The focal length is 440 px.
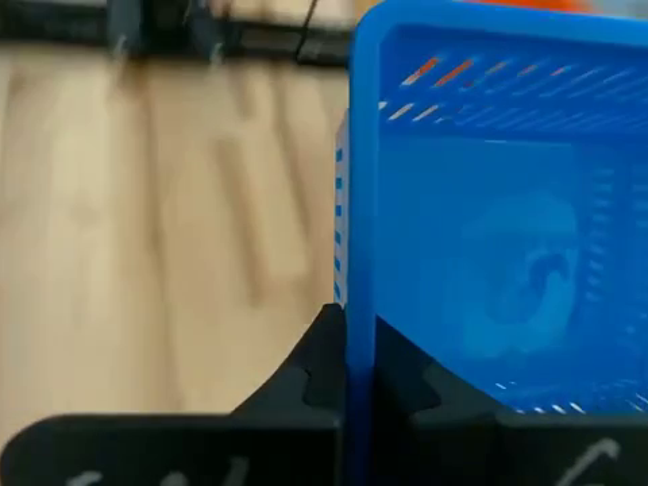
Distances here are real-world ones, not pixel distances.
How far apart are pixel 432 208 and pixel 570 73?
0.252 feet

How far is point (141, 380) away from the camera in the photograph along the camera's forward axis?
1.090ft

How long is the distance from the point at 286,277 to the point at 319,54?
13.15 inches

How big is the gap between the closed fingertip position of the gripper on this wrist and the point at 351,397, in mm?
31

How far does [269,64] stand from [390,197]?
1.490ft

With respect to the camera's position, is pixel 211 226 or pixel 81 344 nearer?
pixel 81 344

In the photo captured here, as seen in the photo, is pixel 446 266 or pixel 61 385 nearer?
pixel 446 266

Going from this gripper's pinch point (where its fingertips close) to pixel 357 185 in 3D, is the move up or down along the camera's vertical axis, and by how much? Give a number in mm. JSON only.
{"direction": "up", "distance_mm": 30}

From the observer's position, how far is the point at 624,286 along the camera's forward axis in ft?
0.688

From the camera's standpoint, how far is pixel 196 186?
0.438m

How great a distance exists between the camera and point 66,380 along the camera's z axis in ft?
1.040

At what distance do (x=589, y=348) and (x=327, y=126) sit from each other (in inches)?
15.81

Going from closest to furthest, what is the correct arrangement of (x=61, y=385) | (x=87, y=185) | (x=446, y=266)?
1. (x=446, y=266)
2. (x=61, y=385)
3. (x=87, y=185)

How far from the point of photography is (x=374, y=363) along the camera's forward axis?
3.09 inches

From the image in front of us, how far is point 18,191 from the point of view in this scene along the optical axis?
38.0cm

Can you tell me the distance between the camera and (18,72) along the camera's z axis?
44.5 centimetres

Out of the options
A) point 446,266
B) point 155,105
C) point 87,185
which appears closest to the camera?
point 446,266

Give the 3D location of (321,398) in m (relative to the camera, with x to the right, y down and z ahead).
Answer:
(0.000, 0.022, 0.061)

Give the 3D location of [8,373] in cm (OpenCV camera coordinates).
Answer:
(-23.0, 9.5, 30.8)

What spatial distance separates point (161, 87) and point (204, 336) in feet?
0.982

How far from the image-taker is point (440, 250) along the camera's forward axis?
7.34 inches

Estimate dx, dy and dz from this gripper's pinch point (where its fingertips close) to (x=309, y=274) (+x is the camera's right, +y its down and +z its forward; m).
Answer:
(-0.021, 0.012, 0.315)

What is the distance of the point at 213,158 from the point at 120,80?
0.474 feet

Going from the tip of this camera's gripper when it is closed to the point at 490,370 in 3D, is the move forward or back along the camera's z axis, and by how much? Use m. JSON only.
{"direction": "forward", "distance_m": 0.087}

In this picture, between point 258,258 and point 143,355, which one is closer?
point 143,355

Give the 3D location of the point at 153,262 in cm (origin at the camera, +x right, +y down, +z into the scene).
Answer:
(-15.2, 1.7, 38.4)

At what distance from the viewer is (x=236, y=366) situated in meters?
0.360
